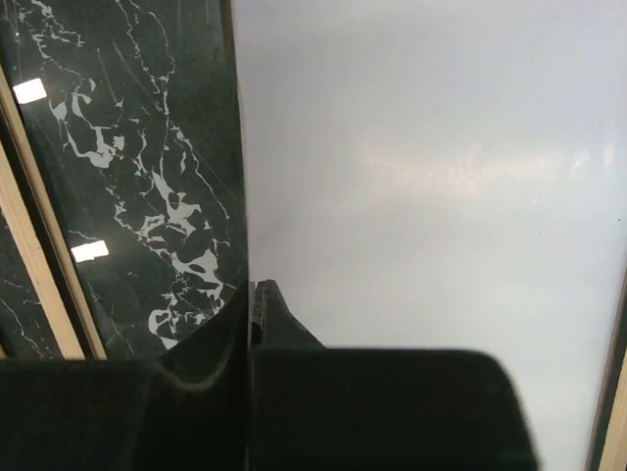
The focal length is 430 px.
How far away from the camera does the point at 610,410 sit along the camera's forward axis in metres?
0.268

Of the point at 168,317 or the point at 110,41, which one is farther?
the point at 168,317

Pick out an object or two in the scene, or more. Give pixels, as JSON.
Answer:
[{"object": "glass", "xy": [136, 147]}]

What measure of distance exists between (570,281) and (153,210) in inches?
9.15

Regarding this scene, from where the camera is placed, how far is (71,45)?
0.198 meters

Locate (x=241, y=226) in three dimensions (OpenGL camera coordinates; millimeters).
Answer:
(-40, 5, -234)

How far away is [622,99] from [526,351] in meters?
0.143

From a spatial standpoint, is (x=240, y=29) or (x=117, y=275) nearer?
(x=240, y=29)

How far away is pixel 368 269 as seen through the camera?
0.242 m

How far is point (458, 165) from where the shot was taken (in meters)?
0.218

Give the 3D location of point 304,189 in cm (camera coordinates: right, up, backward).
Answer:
(-0.5, 2.4, -22.5)

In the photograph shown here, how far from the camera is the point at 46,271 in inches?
9.03

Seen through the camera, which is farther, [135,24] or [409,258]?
[409,258]

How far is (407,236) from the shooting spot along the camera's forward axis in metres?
0.234

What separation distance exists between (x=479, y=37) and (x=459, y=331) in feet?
0.514

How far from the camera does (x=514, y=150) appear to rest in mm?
214

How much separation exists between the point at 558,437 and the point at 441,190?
189 millimetres

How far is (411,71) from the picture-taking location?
201 millimetres
